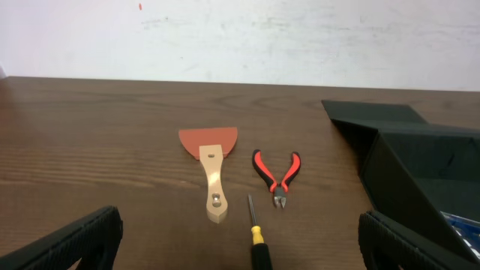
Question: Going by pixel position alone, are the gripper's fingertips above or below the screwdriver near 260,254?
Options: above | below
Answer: above

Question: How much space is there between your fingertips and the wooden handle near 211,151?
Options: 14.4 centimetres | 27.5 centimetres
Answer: 27.5 centimetres

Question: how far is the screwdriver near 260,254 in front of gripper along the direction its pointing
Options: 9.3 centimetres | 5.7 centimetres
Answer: 9.3 centimetres

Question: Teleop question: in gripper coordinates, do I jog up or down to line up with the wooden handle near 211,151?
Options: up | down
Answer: down

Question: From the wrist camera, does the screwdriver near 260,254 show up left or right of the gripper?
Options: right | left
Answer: right

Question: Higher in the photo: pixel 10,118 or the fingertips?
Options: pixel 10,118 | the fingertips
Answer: pixel 10,118

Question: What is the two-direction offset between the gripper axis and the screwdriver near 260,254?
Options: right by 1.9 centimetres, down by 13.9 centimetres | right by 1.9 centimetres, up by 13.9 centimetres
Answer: right by 1.9 centimetres, down by 13.9 centimetres

